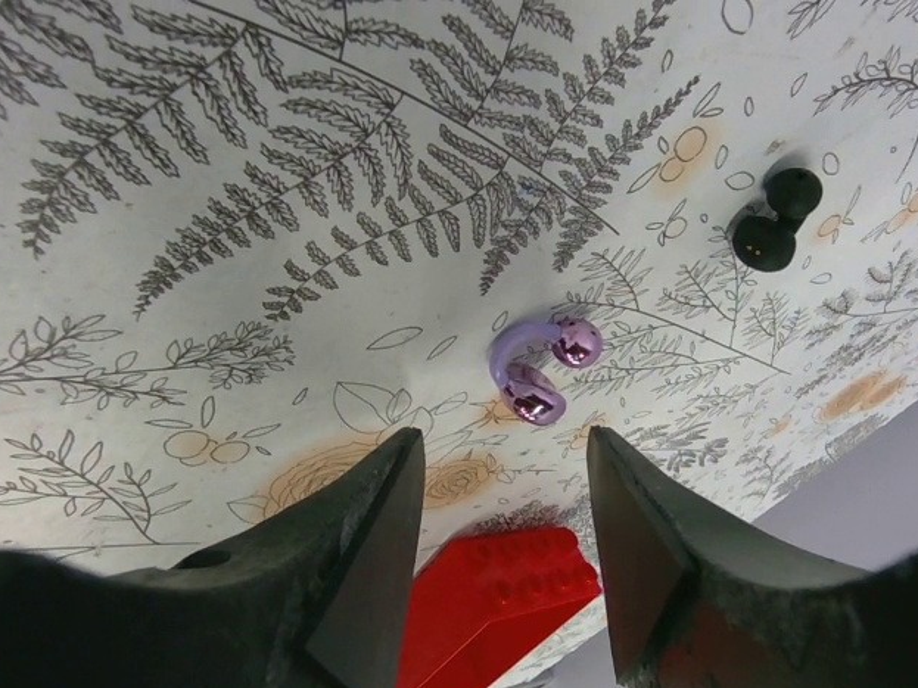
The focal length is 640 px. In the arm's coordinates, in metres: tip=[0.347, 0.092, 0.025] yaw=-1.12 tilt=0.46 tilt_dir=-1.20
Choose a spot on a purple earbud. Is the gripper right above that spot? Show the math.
Purple earbud: at (535, 401)
Where the gripper would land: (466, 371)
Error right in the picture ≈ 0.013 m
Error up in the picture ≈ -0.005 m
Picture right, in the arm's axes = (cos(yaw), sin(yaw)) = (cos(-1.12), sin(-1.12)) = (0.436, -0.900)
Picture up, in the arm's axes = (-sin(yaw), cos(yaw)) = (0.900, 0.436)
Move = error right × picture right + error up × picture up = 0.013 × (0.436, -0.900) + (-0.005) × (0.900, 0.436) = (0.001, -0.014) m
New position = tip + move = (0.347, 0.092) + (0.001, -0.014) = (0.348, 0.078) m
Distance to move = √(0.001² + (-0.014)²) = 0.014 m
Lined up (within 0.02 m)? 0.014 < 0.02, so yes
